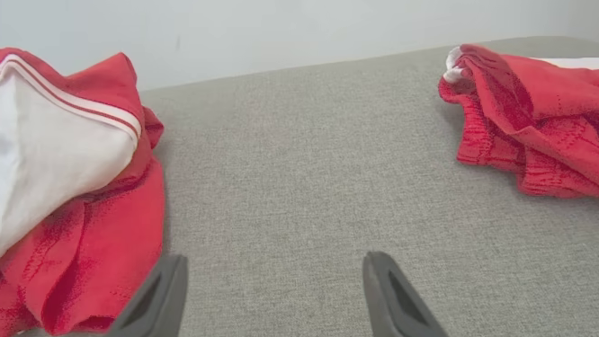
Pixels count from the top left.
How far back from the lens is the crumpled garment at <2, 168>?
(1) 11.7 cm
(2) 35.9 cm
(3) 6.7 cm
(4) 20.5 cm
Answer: 4
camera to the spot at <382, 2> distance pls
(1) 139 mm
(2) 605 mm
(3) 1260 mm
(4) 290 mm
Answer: 2
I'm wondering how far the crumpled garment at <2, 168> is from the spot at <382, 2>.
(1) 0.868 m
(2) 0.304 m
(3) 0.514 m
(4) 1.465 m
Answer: 3
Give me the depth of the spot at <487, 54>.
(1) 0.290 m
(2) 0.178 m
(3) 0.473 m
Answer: 1
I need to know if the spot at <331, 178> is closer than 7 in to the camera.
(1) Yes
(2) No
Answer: 2
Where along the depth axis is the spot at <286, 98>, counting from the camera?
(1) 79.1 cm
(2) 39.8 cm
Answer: 2
